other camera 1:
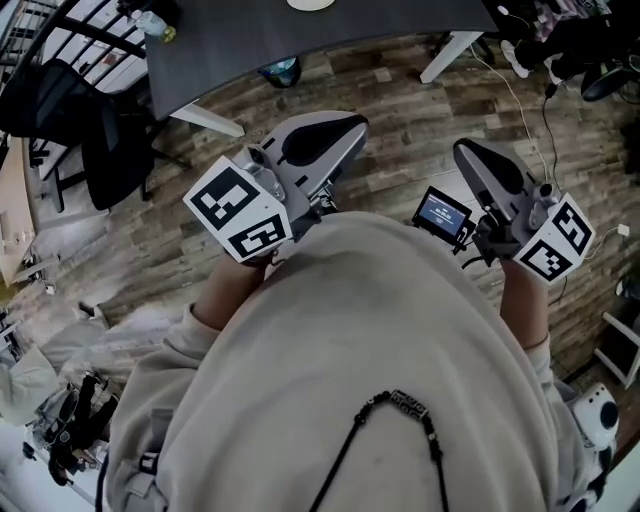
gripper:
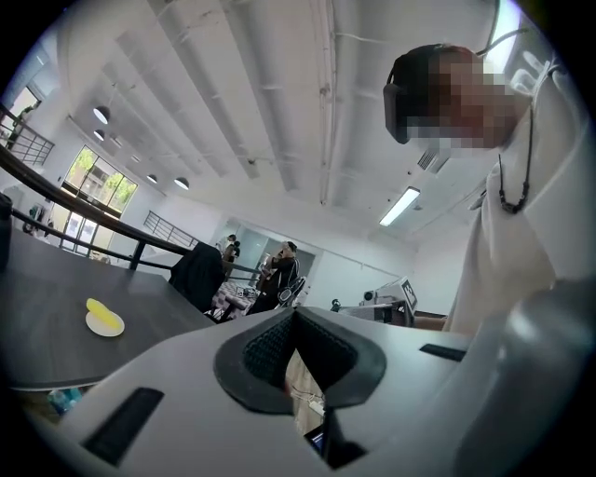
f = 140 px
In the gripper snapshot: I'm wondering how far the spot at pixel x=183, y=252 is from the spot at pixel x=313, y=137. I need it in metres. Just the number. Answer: 2.46
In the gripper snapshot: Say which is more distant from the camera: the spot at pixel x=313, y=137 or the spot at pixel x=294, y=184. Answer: spot at pixel x=294, y=184
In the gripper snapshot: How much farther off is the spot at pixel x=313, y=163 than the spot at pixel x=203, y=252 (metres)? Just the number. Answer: 1.52
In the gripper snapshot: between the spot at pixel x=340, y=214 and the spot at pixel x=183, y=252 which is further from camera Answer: spot at pixel x=340, y=214
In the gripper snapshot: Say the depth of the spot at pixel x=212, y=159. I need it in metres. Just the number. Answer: 3.37
